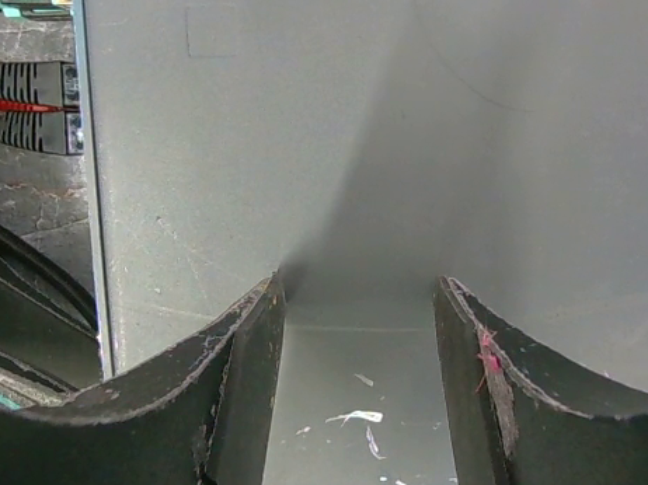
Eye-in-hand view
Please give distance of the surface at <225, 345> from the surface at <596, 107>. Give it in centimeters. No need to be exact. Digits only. 12
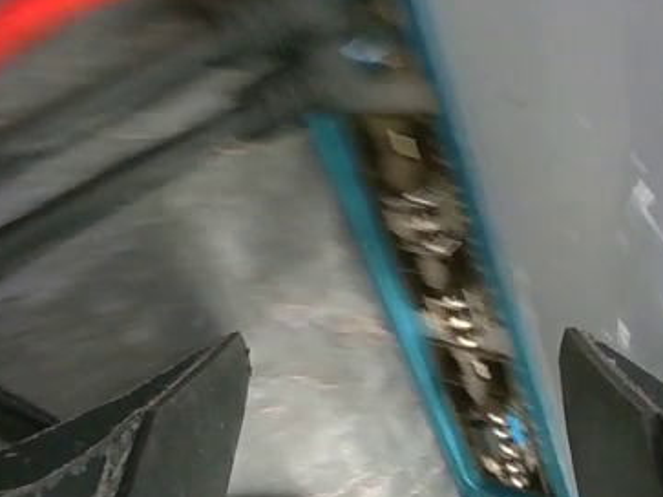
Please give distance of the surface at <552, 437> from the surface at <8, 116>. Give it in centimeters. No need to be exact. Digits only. 15
